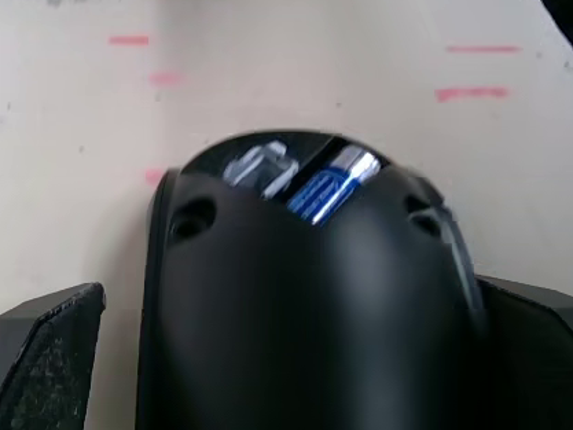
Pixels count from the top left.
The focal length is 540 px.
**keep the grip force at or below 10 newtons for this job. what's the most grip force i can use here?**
you can use up to 10 newtons.

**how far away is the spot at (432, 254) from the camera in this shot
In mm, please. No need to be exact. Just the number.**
97

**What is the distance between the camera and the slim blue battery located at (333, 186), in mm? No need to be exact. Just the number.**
109

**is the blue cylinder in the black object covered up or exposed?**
it's exposed, sitting in an uncovered slot.

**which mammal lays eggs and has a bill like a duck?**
the platypus

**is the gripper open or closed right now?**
it's open, with its two fingers spread far apart.

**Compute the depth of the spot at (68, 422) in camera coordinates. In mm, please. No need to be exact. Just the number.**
77

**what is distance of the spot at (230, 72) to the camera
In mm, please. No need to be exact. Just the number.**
159

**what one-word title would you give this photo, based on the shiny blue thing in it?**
battery

